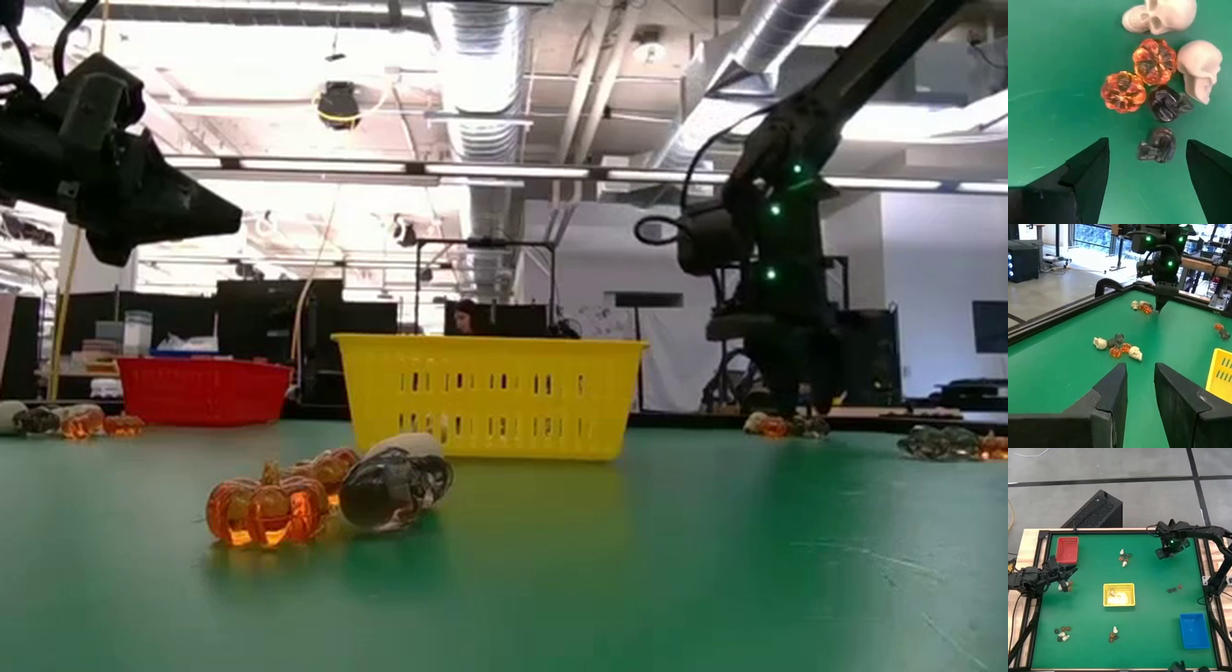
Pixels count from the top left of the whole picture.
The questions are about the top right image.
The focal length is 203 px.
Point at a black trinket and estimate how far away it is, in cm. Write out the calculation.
Pixel: (1157, 145)
Endpoints: (1154, 161), (1159, 127)
Size in pixels = √((1159 − 1154)² + (161 − 127)²) = 34 px
Actual size ≈ 2.0 cm
Distance = focal length × actual size ÷ size in pixels = 203 × 2.0 ÷ 34 = 11.9 cm
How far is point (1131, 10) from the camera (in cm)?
9.1
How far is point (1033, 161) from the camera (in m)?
0.122
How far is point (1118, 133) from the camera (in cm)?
11.9
